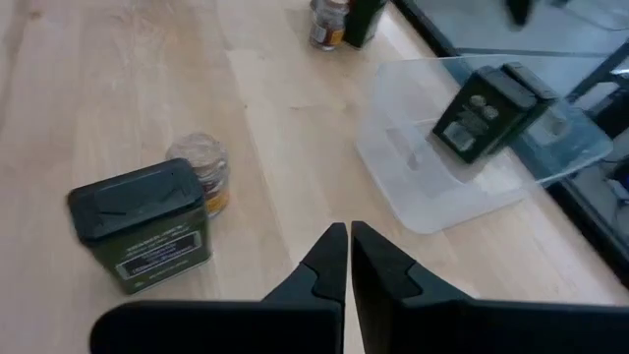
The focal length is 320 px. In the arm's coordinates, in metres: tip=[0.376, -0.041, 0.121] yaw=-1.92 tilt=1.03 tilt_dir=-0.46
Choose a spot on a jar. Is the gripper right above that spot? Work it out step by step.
Jar: pixel (195, 147)
Where the gripper would land: (298, 325)
Offset right in the picture ≈ -0.079 m
Offset up in the picture ≈ 0.088 m
Picture right, in the arm's axes = (cos(yaw), sin(yaw)) = (cos(-1.92), sin(-1.92)) = (-0.342, -0.940)
Picture up, in the arm's axes = (-sin(yaw), cos(yaw)) = (0.940, -0.342)
Move = offset right × picture right + offset up × picture up = -0.079 × (-0.342, -0.940) + 0.088 × (0.940, -0.342) = (0.110, 0.044) m
New position = tip + move = (0.376, -0.041) + (0.110, 0.044) = (0.486, 0.003) m
Distance to move = √(0.110² + 0.044²) = 0.118 m
Lined up (within 0.02 m)? 0.118 ≥ 0.02, so no
